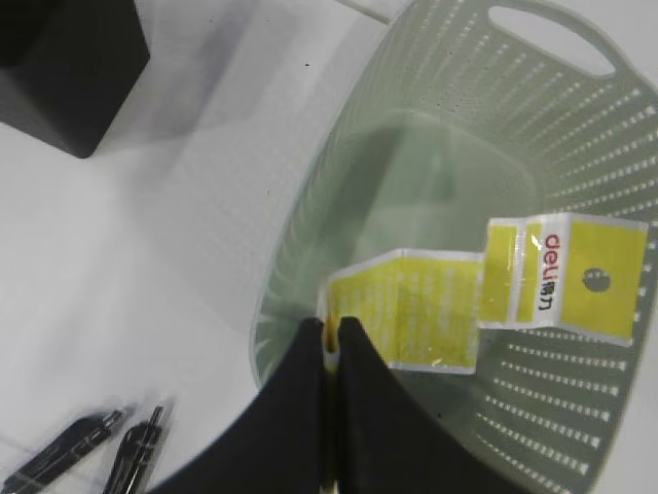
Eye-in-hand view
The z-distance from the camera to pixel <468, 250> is 30.0 cm.
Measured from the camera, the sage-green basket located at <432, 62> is 28.2 cm away.
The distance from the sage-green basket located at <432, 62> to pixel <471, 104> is 4.0 cm.
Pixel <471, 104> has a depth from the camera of 30.4 cm.
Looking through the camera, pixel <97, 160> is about 27.9 cm away.
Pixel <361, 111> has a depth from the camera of 28.6 cm.
